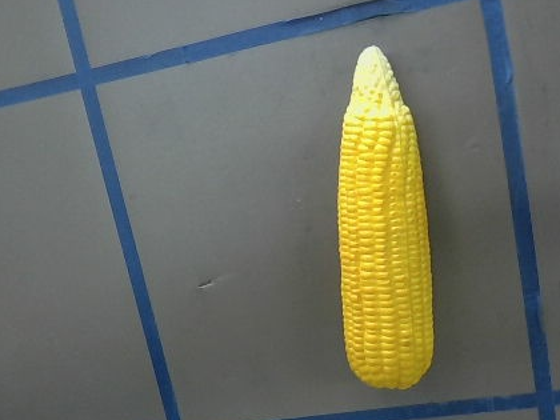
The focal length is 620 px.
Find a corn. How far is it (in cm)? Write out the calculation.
Location: (386, 255)
Edge pixels: (373, 47), (392, 389)
Size in pixels = √((392 − 373)² + (389 − 47)²) = 343 px
Real size ≈ 18.3 cm
Distance = focal length × real size ÷ size in pixels = 620 × 18.3 ÷ 343 = 33.1 cm
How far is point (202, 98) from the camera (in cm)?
36.5
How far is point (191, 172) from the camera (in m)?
0.376
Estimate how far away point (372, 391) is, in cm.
38.8
